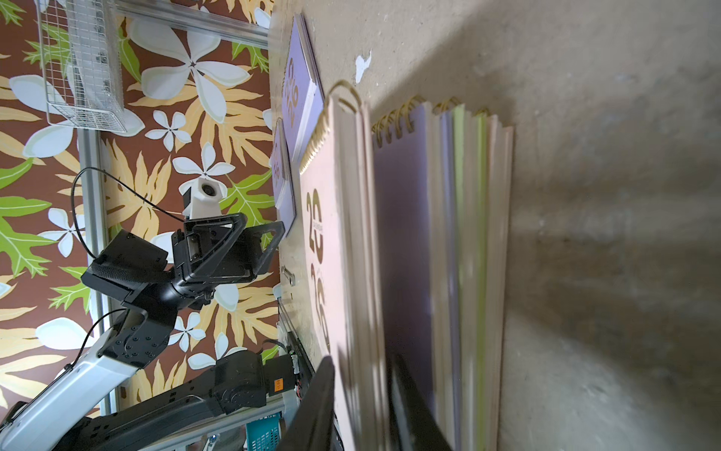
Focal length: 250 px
the spot at 142,126 minus the spot at 480,183 depth: 21.3 inches
the spot at 314,97 depth from viewpoint: 12.8 inches
depth to the spot at 530,94: 3.8 inches
the spot at 483,64 camera depth: 4.5 inches
the spot at 600,293 depth value: 3.2 inches
real distance the spot at 600,293 to the spot at 314,97: 12.9 inches
the spot at 491,35 depth (from camera): 4.3 inches
